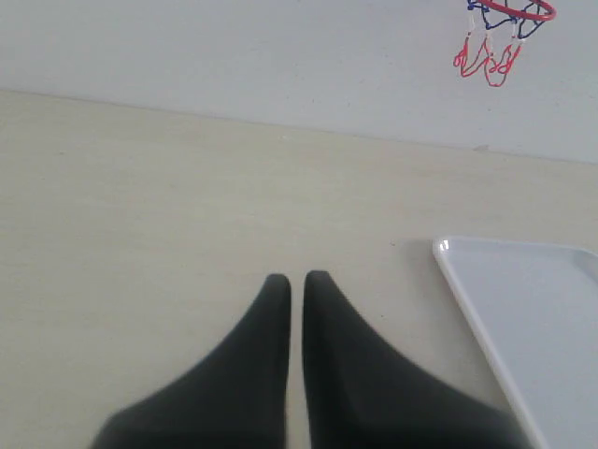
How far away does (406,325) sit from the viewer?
38.1 centimetres

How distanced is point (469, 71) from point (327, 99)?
0.662 ft

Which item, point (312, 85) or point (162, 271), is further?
point (312, 85)

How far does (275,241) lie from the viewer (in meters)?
0.45

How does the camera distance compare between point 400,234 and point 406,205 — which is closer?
point 400,234

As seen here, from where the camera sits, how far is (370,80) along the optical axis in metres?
0.66

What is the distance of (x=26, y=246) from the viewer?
0.39m

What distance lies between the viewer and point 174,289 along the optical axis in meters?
0.38

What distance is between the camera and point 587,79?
2.171 feet

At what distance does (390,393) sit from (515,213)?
0.57 metres

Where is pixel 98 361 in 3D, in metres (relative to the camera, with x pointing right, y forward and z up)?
(-0.134, 0.314, -0.107)

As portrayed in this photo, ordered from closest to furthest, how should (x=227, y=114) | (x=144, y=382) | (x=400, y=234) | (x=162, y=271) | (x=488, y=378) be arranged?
(x=144, y=382) < (x=488, y=378) < (x=162, y=271) < (x=400, y=234) < (x=227, y=114)

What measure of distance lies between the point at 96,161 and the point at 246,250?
221 mm

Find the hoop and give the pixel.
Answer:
(509, 12)

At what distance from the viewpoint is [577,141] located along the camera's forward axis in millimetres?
729

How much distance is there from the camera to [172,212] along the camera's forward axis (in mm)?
461

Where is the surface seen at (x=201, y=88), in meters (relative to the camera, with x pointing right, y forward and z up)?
(-0.136, 0.655, 0.164)

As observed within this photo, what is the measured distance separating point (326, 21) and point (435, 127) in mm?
235
